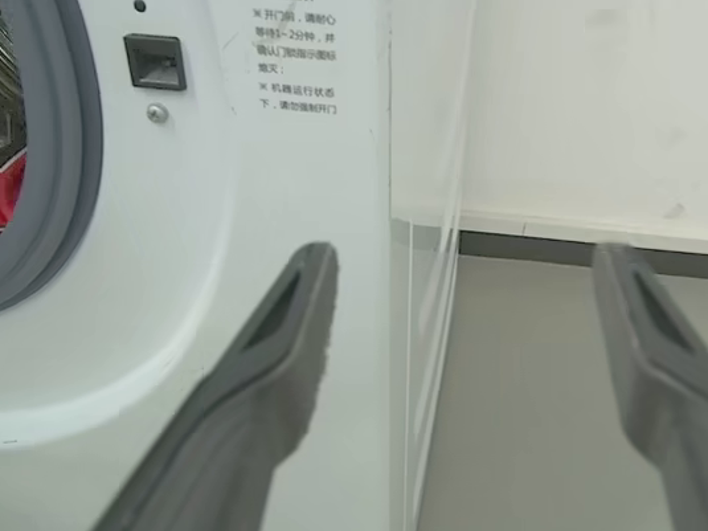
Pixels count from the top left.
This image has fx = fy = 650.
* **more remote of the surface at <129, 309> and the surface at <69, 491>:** the surface at <69, 491>
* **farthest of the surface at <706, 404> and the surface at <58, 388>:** the surface at <58, 388>
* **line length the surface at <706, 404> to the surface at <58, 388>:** 40.3 cm
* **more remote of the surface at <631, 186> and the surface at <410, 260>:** the surface at <631, 186>
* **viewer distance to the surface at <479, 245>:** 98.3 cm
